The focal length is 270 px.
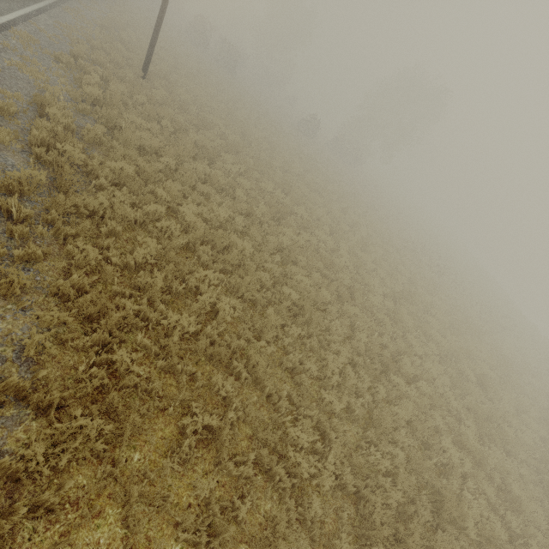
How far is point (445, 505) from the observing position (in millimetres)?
5758

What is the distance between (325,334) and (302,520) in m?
4.26

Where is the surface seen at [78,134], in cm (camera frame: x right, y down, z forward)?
(-585, -418, 819)

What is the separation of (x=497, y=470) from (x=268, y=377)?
8.31m

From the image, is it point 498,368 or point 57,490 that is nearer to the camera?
point 57,490

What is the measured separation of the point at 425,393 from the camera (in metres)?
8.75

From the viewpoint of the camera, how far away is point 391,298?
1322 cm

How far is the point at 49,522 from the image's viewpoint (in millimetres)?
3080

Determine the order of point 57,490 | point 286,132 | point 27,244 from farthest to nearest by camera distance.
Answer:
1. point 286,132
2. point 27,244
3. point 57,490

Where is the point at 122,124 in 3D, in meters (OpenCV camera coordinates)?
(-5.32, -5.23, 9.59)

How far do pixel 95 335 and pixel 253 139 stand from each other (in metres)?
16.8

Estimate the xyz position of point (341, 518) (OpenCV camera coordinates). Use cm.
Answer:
(119, 431, 485)

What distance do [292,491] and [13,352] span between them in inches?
192

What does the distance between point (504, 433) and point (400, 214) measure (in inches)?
1064

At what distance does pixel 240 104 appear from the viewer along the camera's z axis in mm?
23609

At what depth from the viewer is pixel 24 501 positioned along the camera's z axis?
306 centimetres

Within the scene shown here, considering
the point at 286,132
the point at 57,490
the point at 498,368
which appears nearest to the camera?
the point at 57,490

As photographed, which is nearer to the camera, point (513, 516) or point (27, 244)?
point (27, 244)

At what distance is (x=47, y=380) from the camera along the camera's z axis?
12.6ft

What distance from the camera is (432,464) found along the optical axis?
22.5 ft

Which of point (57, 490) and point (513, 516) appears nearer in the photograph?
point (57, 490)

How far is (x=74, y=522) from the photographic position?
3.01m

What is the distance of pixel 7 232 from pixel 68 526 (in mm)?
4608
